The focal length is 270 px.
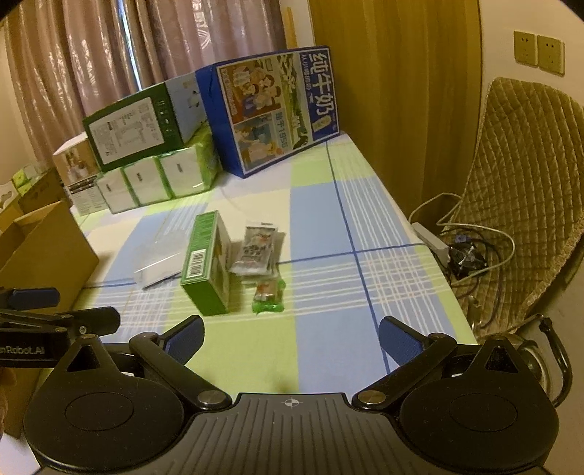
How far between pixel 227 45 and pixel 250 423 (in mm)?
1556

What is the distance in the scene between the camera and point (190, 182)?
1.586ft

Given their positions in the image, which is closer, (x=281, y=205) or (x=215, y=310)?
(x=215, y=310)

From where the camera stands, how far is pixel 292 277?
1.009ft

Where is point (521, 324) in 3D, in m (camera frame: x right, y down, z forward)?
(0.561, 0.175, 0.471)

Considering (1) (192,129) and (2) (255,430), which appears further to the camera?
(1) (192,129)

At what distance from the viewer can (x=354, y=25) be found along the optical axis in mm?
474

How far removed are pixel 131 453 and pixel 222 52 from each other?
154.2 cm

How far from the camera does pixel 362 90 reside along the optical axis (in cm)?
58.8

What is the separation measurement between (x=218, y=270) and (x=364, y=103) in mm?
585

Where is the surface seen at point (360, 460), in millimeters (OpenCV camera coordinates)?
(13, 38, 39)

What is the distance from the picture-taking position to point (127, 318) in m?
0.293

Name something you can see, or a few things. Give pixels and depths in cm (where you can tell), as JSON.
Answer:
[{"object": "small green sweet wrapper", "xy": [268, 294], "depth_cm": 27.5}, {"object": "open cardboard box", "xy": [47, 241]}, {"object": "quilted chair", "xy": [522, 205], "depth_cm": 47.2}, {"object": "blue milk carton", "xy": [274, 106], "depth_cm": 47.6}, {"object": "clear plastic box", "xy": [157, 265]}, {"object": "small green carton", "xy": [206, 263], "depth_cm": 26.3}]

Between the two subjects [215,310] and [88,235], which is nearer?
[215,310]

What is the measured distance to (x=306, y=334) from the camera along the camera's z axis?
0.823 ft

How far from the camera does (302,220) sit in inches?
15.10

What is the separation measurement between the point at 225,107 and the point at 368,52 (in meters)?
0.404

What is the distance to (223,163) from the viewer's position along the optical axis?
53.6cm
